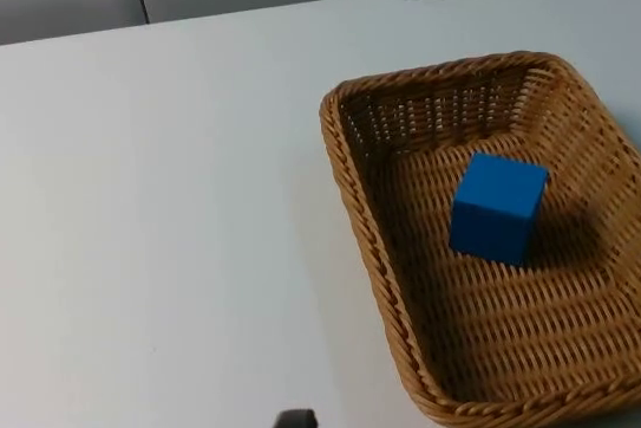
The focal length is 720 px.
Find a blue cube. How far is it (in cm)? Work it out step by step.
Location: (496, 206)
Opposite edges: (481, 257), (509, 158)
Size in pixels = √((509 − 481)² + (257 − 158)²) = 103 px
Actual size ≈ 7.0 cm
Depth = focal length × actual size / size in pixels = 720 × 7.0 / 103 = 48.9 cm
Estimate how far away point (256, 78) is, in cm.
69.2
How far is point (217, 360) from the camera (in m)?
0.482
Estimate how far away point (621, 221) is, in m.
0.491
